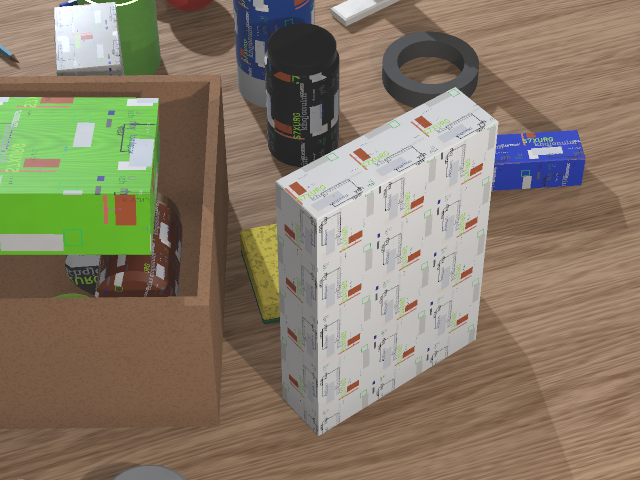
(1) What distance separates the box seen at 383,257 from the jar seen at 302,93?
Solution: 0.33 meters
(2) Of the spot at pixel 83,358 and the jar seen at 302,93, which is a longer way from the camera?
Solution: It would be the jar seen at 302,93.
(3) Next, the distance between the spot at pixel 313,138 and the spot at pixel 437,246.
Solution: My estimate is 0.32 meters.
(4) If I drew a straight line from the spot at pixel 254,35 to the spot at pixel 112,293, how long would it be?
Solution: Looks like 0.42 meters.
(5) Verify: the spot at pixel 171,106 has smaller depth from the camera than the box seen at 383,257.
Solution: no
